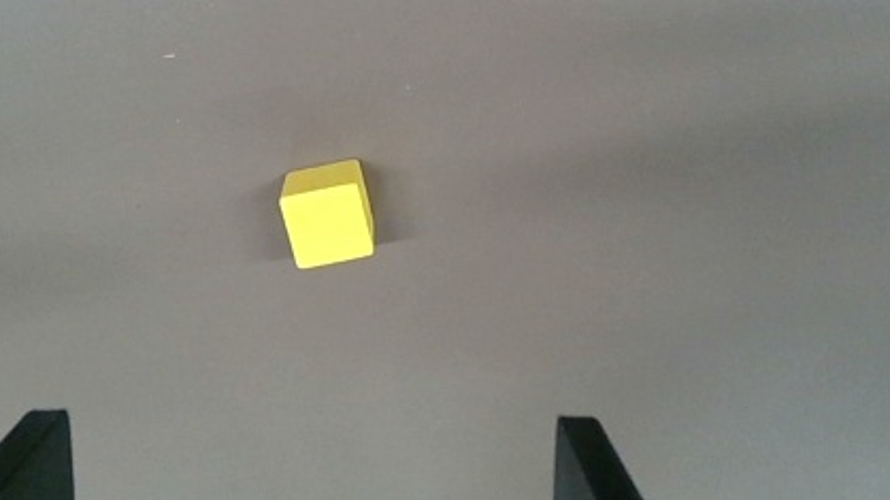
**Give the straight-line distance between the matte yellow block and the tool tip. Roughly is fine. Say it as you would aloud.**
Thirty-four centimetres

